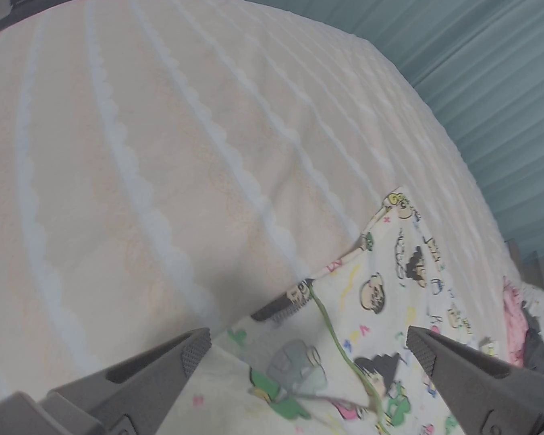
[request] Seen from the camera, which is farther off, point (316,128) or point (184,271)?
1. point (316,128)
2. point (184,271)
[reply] 1
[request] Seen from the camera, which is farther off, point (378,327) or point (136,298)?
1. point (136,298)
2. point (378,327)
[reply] 2
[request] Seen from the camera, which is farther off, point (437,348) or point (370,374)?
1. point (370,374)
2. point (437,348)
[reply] 1
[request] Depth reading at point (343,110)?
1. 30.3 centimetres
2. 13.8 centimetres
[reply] 1
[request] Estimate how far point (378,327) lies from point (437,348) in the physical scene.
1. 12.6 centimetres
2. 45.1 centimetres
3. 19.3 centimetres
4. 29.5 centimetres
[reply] 1
